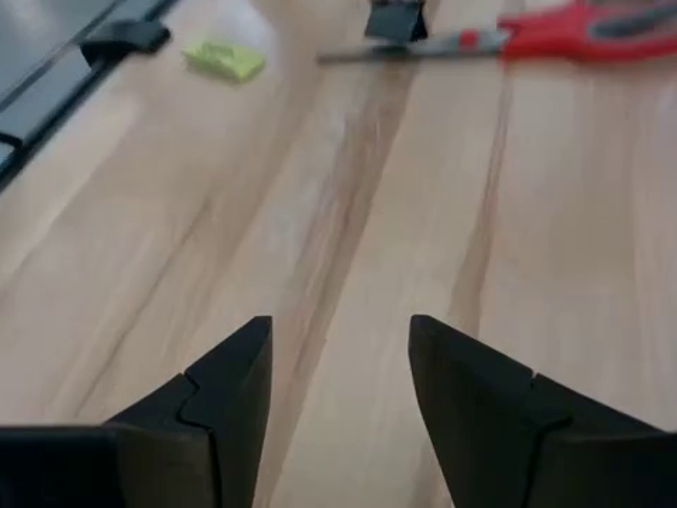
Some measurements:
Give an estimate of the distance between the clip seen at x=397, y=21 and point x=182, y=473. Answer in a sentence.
They're about 10 inches apart.
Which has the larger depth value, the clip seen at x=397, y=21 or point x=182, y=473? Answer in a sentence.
The clip seen at x=397, y=21 is further.
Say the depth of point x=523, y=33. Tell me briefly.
About 9 inches.
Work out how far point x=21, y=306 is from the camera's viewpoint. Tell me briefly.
Depth: 7 inches.
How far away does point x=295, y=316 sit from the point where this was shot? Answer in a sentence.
Its depth is about 6 inches.
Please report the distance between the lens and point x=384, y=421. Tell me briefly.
About 5 inches from the camera.
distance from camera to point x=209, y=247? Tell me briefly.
Roughly 7 inches.
